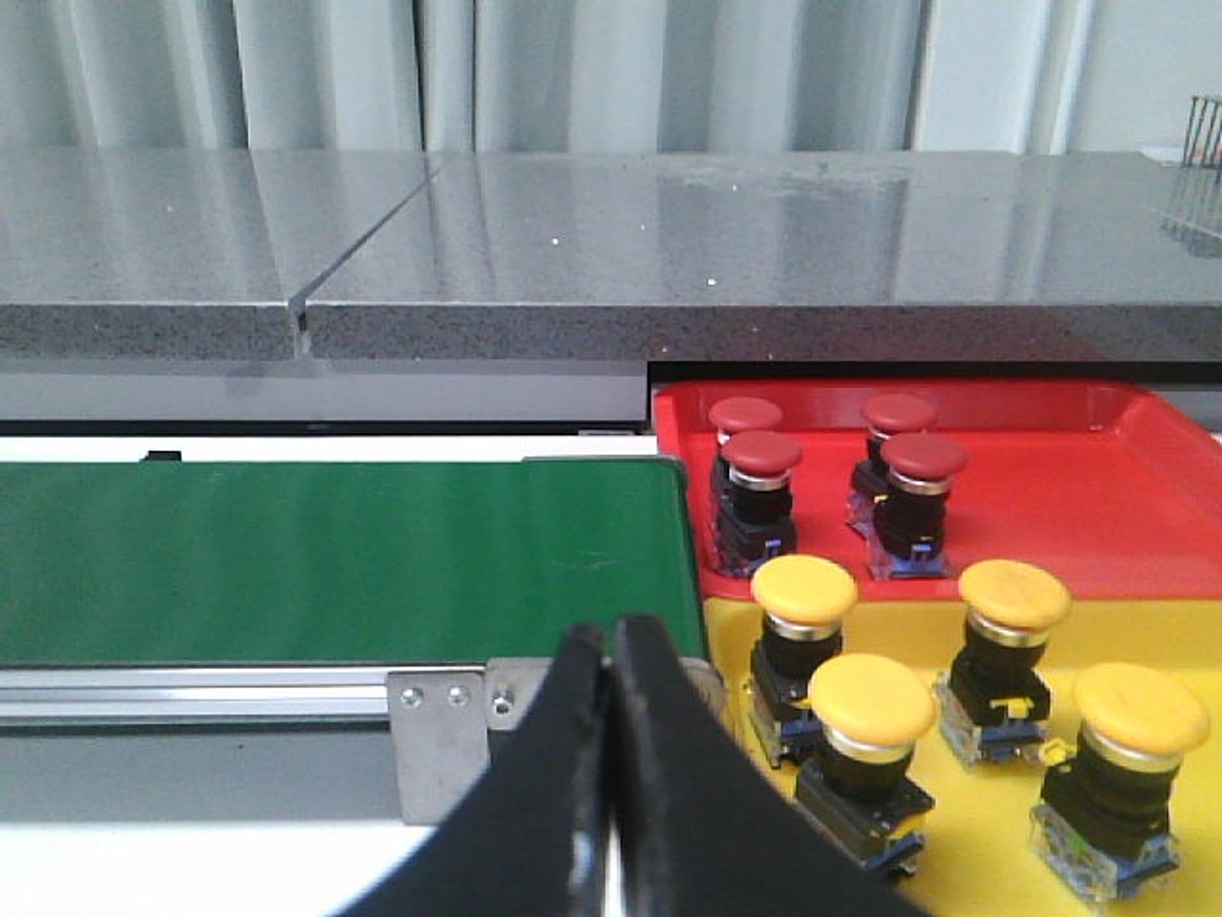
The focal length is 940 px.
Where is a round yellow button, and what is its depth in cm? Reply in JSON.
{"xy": [1135, 705], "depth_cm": 29.1}
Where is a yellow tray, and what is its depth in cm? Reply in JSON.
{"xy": [982, 868], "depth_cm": 32.6}
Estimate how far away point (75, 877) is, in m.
0.324
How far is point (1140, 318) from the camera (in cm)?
59.4
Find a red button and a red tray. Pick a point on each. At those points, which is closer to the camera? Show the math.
Red button: pixel (760, 453), depth ≈ 44.2 cm
Red tray: pixel (1089, 482), depth ≈ 57.1 cm
Depths: 44.2 < 57.1
Closer: red button
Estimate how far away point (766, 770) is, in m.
0.364
